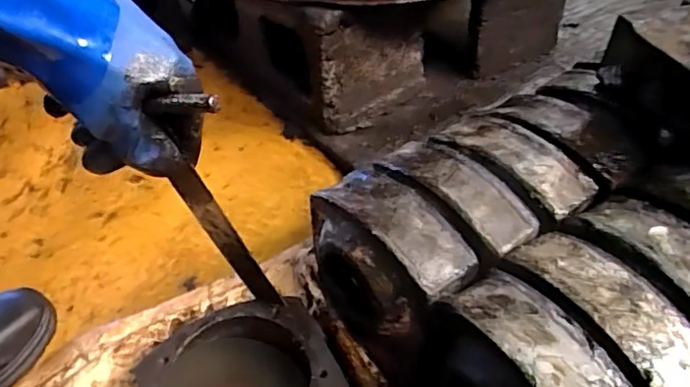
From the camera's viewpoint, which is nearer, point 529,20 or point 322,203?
point 322,203

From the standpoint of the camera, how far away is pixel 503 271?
44.0cm

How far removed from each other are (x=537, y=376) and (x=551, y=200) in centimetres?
18.0

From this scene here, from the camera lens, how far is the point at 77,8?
311 millimetres

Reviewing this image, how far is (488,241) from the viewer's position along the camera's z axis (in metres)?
0.461

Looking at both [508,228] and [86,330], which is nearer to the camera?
[508,228]

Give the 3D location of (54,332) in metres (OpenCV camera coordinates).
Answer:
(-0.319, 0.153, 0.616)

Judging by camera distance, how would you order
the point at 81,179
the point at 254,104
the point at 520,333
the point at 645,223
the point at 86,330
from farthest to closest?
the point at 254,104, the point at 81,179, the point at 86,330, the point at 645,223, the point at 520,333

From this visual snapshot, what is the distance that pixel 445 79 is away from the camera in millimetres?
905

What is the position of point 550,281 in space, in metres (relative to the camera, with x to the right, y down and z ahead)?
(0.154, 0.066, 0.419)

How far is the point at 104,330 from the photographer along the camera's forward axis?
0.603 metres

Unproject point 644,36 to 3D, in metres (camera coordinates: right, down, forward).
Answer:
(0.276, -0.144, 0.516)

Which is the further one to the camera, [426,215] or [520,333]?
[426,215]

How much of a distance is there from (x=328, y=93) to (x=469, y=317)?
0.447 m

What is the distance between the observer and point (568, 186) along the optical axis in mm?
497

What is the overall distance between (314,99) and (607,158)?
1.351 feet

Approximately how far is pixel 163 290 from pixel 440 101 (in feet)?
1.588

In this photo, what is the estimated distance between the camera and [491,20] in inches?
32.76

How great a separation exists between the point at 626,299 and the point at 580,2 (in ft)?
2.691

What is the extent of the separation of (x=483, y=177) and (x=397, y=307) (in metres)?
0.139

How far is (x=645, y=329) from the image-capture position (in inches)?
15.15

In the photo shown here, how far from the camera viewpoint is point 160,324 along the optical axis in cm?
57.6

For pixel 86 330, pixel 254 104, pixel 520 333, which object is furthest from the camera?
pixel 254 104
